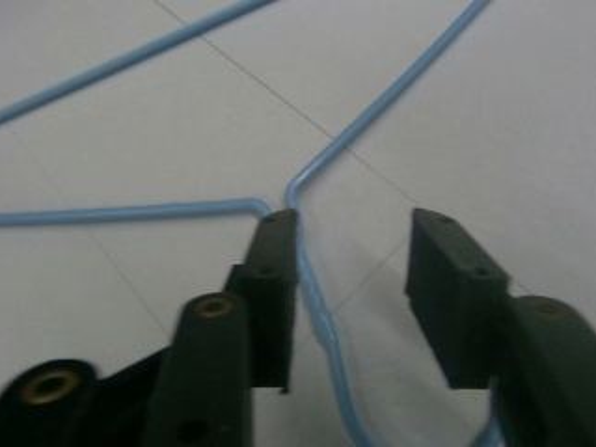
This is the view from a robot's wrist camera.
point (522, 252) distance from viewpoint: 0.126 m
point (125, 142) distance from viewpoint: 0.175 m
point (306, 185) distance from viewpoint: 0.150 m
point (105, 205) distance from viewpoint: 0.166 m
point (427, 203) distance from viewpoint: 0.138 m
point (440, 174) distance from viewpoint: 0.141 m
